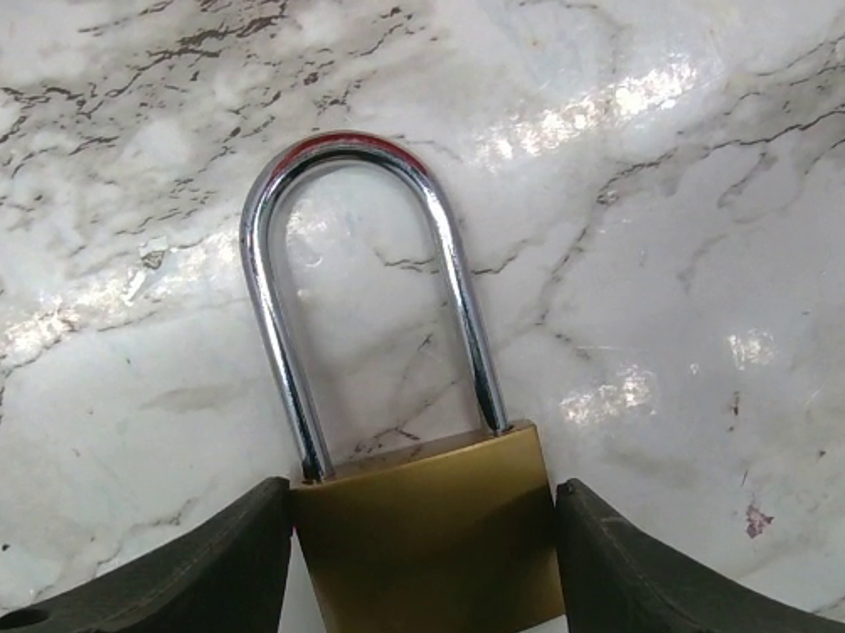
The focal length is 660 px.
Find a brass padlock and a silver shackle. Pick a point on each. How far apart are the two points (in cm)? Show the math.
Brass padlock: at (426, 539), depth: about 14.3 cm
Silver shackle: at (330, 150), depth: about 14.0 cm
Offset across the image: about 8.6 cm
Depth offset = 14.3 - 14.0 = 0.3 cm
Straight-line distance = sqrt(offset across the image^2 + depth offset^2) = sqrt(8.6^2 + 0.3^2) = 8.6 cm
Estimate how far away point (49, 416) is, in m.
0.150
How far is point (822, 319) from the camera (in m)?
0.153
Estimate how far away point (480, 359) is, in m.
0.151
